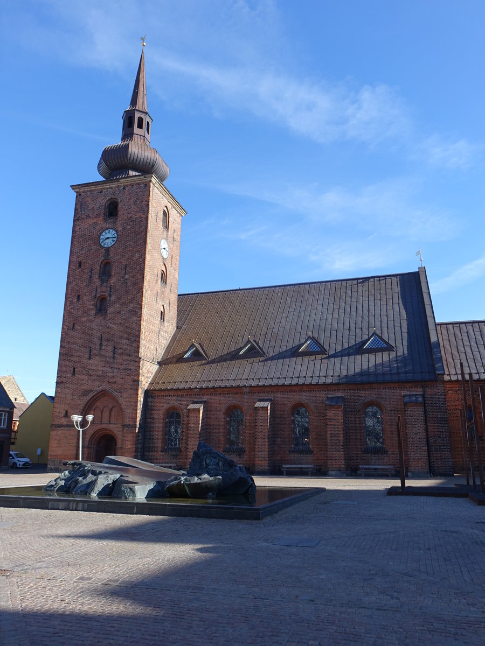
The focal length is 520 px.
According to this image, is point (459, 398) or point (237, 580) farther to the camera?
point (459, 398)

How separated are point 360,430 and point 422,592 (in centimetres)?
2079

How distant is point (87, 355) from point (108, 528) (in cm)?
2183

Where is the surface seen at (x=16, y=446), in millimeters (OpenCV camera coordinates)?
(-19626, 10716, 45125)

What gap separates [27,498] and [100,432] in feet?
54.8

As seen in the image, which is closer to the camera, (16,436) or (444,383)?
(444,383)

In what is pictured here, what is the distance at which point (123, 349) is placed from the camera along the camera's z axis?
1170 inches

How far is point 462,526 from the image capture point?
9602mm

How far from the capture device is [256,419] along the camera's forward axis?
2677cm

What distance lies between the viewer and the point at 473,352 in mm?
28609

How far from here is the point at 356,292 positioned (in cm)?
3212

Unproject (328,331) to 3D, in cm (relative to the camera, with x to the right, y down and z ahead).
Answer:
(493, 51, 2956)

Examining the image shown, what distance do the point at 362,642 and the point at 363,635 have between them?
0.16 meters

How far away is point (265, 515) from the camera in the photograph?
11055 millimetres

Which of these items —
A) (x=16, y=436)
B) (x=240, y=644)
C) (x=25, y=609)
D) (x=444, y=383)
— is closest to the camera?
(x=240, y=644)

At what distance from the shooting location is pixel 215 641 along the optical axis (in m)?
4.33

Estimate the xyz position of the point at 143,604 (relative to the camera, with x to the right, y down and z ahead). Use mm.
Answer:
(-992, 2829, 5199)

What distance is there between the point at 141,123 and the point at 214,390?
18.3 metres

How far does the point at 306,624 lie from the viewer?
15.4 feet

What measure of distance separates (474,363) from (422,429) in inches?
236

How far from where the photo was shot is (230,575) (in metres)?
6.28

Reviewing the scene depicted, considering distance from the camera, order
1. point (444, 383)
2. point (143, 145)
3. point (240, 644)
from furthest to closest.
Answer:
point (143, 145), point (444, 383), point (240, 644)

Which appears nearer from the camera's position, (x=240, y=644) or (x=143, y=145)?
(x=240, y=644)
